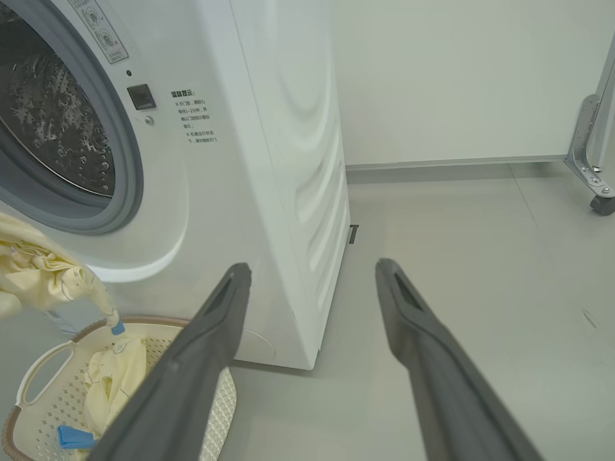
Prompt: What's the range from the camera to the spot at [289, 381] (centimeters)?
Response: roughly 51.8 cm

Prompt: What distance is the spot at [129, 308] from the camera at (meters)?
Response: roughly 0.507 m

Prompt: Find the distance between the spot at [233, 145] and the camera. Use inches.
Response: roughly 10.7 in

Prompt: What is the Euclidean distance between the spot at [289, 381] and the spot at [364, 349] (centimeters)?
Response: roughly 13.6 cm

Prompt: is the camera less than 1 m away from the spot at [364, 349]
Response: yes

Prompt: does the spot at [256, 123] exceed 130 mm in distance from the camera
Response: yes

